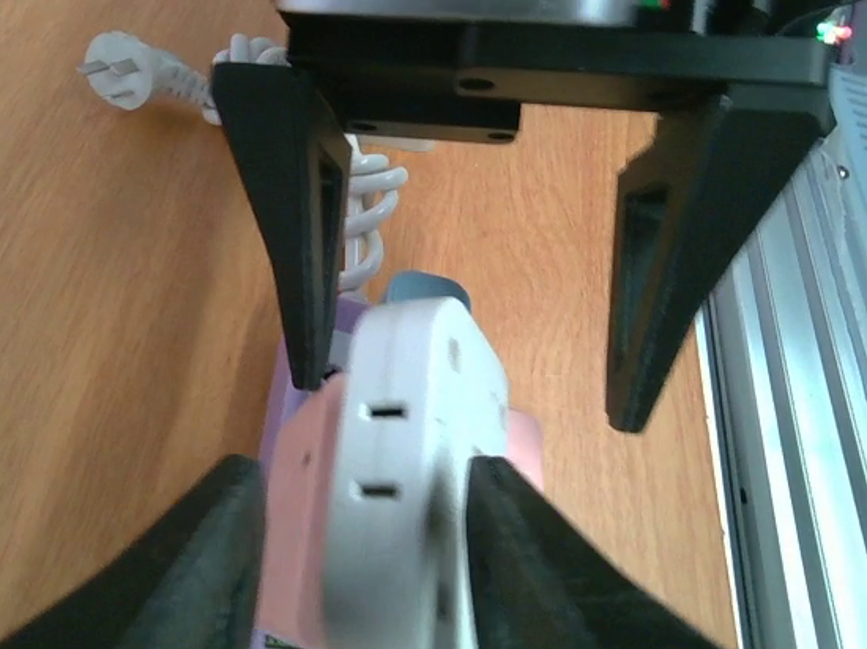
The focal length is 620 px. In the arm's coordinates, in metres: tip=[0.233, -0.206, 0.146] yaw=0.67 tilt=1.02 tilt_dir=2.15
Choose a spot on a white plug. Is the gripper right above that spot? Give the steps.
White plug: pixel (423, 437)
Where the gripper would land: (364, 494)
Error right in the picture ≈ 0.009 m
Error up in the picture ≈ 0.008 m
Picture right, in the arm's axes = (cos(yaw), sin(yaw)) = (cos(0.67), sin(0.67)) = (0.784, 0.621)
Picture up, in the arm's axes = (-sin(yaw), cos(yaw)) = (-0.621, 0.784)
Move = error right × picture right + error up × picture up = 0.009 × (0.784, 0.621) + 0.008 × (-0.621, 0.784) = (0.002, 0.012) m
Goal = tip + move = (0.233, -0.206) + (0.002, 0.012) = (0.235, -0.194) m
Distance to move = √(0.002² + 0.012²) = 0.012 m
Lined up (within 0.02 m)? 0.012 < 0.02, so yes
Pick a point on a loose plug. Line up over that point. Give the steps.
Loose plug: pixel (119, 66)
Where the gripper would land: (364, 494)
Error right in the picture ≈ -0.099 m
Error up in the picture ≈ 0.198 m
Picture right, in the arm's axes = (cos(yaw), sin(yaw)) = (cos(0.67), sin(0.67)) = (0.784, 0.621)
Picture up, in the arm's axes = (-sin(yaw), cos(yaw)) = (-0.621, 0.784)
Move = error right × picture right + error up × picture up = -0.099 × (0.784, 0.621) + 0.198 × (-0.621, 0.784) = (-0.201, 0.094) m
Goal = tip + move = (0.233, -0.206) + (-0.201, 0.094) = (0.032, -0.112) m
Distance to move = √((-0.201)² + 0.094²) = 0.222 m
Already lined up (within 0.02 m)? 0.222 ≥ 0.02, so no
